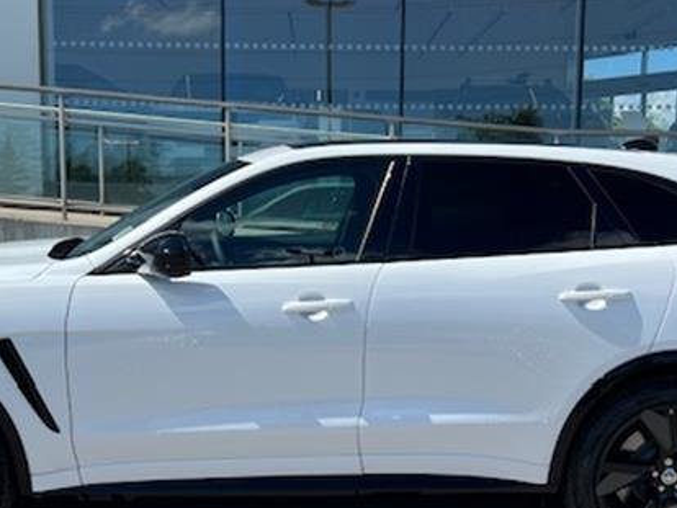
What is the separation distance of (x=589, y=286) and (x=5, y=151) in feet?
23.6

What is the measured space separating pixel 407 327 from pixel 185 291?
0.87 m

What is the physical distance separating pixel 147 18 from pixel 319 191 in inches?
342

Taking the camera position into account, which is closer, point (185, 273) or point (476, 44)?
point (185, 273)

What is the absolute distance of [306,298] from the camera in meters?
3.84

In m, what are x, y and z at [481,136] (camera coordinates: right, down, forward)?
(1.63, -1.33, 11.41)

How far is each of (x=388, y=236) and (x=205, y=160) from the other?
617 cm

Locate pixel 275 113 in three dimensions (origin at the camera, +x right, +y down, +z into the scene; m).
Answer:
(-0.68, -1.51, 10.82)

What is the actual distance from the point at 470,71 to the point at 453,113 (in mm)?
550

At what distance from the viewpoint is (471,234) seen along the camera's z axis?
4.05 meters

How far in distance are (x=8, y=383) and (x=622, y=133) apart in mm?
8013

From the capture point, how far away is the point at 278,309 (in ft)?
12.5

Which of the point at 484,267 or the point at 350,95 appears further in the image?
the point at 350,95

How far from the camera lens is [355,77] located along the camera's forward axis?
12308 mm

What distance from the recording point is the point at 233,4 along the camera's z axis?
1217cm

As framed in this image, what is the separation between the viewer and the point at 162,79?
39.9 ft

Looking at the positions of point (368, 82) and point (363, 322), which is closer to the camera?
point (363, 322)

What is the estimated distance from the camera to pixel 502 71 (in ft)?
40.3

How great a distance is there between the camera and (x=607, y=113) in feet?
40.1

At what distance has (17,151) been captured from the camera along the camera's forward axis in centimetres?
970

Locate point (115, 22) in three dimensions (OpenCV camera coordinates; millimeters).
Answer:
(-2702, -2802, 12150)
